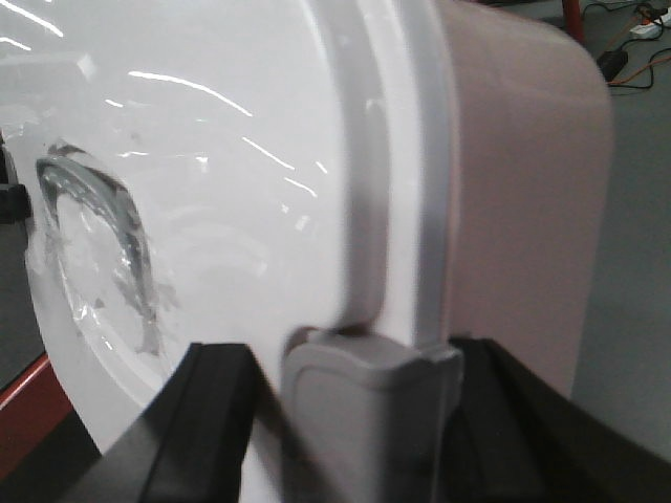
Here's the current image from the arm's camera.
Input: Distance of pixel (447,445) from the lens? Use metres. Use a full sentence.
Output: Pixel (447,445) has a depth from the camera of 0.089 m.
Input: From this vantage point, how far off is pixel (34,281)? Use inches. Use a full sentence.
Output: From the lens, pixel (34,281) is about 12.5 in away.
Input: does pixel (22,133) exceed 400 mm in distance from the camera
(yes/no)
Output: no
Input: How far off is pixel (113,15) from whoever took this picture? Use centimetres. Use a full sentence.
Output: The depth of pixel (113,15) is 13.6 cm.
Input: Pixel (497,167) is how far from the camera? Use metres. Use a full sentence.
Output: The depth of pixel (497,167) is 0.106 m.
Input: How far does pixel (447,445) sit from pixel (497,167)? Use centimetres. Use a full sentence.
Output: The distance from pixel (497,167) to pixel (447,445) is 5.4 cm.
